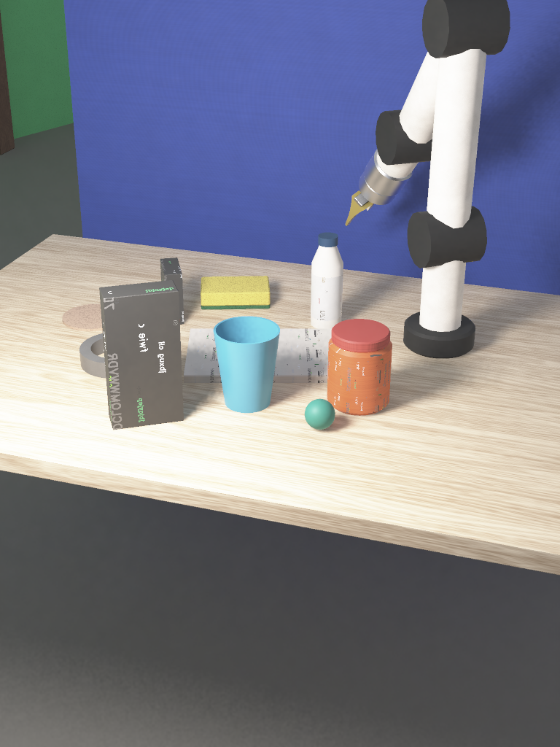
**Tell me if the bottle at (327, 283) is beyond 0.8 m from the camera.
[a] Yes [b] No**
[a] Yes

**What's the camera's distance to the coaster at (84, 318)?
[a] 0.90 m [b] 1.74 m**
[b] 1.74 m

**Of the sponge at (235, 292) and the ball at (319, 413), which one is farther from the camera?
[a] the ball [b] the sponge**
[b] the sponge

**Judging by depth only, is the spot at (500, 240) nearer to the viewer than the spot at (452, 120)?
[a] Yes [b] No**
[b] No

